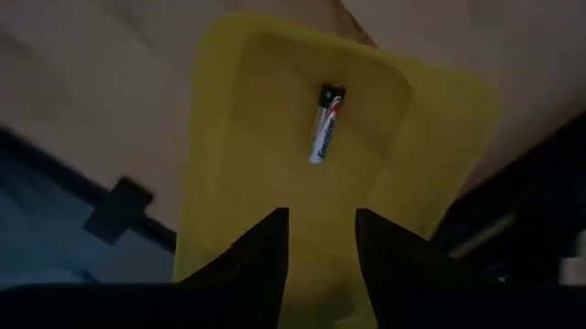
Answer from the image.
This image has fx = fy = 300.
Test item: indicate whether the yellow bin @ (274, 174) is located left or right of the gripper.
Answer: left
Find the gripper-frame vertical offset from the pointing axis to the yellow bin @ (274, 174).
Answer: down: 0.9 inches
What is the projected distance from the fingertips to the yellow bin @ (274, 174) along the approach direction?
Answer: roughly 3.9 inches
